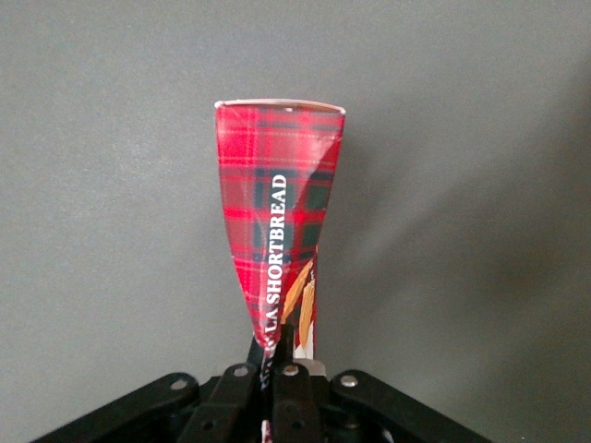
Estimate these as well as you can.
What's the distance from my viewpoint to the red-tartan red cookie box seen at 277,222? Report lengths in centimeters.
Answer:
Estimated at 11.0 cm.
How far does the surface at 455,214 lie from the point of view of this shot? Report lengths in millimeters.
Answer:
It's 224 mm away.
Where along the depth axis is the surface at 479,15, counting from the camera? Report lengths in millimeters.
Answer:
Close to 202 mm.
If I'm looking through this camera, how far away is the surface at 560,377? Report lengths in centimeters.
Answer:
Estimated at 25.0 cm.
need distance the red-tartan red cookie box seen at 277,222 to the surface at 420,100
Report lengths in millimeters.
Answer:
It comes to 146 mm.
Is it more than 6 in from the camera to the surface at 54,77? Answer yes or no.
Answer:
yes
